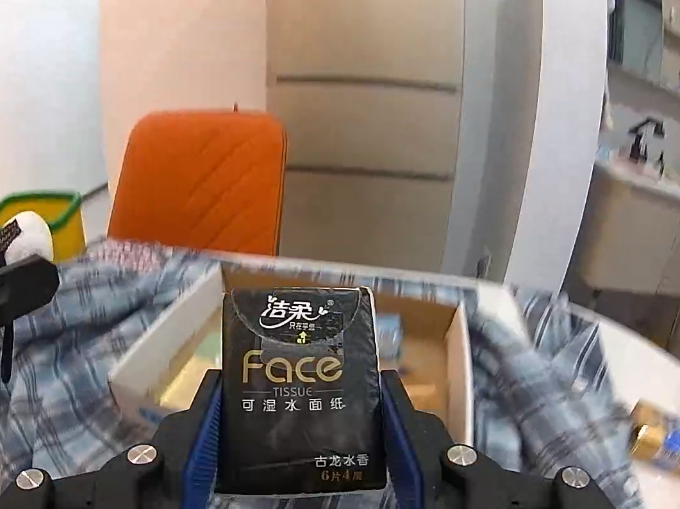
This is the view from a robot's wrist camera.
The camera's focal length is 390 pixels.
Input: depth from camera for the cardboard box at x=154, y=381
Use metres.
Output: About 0.293 m.
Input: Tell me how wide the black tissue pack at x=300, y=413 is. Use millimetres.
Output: About 44 mm.
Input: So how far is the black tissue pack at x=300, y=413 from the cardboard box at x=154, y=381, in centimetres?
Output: About 22.8 cm.
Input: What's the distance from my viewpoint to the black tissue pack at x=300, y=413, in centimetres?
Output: About 10.3 cm.
